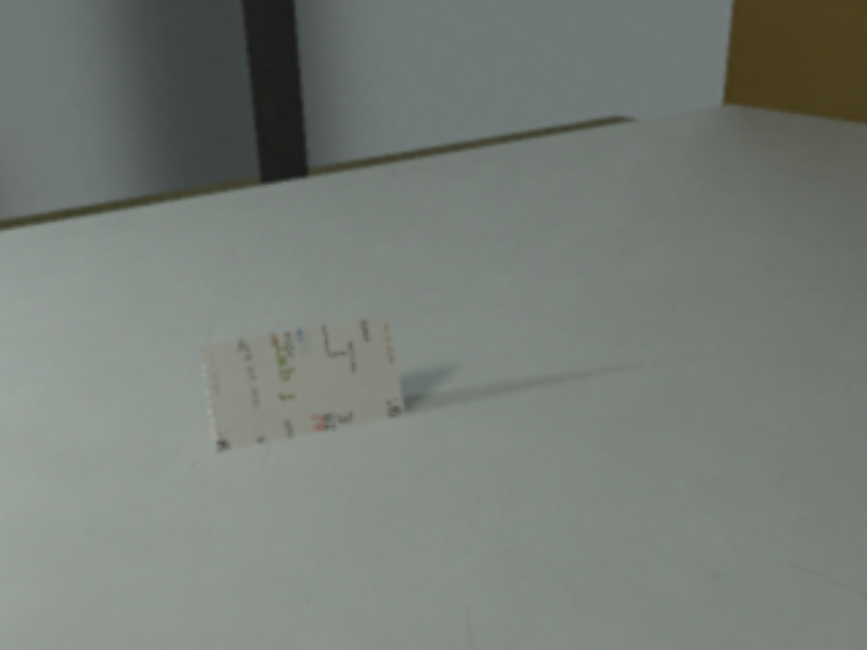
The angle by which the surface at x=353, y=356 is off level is 69 deg.
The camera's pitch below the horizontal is 24 deg.
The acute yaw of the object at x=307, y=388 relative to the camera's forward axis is 70 deg.
